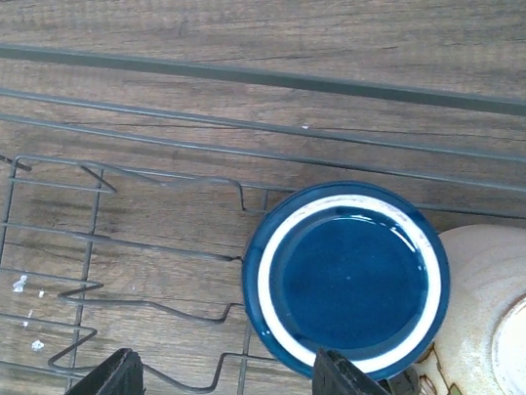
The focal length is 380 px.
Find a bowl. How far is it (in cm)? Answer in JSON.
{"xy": [345, 266], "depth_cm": 15.3}
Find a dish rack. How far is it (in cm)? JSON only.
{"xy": [101, 183], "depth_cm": 26.6}
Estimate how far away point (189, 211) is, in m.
0.26
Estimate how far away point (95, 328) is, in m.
0.26
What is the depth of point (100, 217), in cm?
26.6
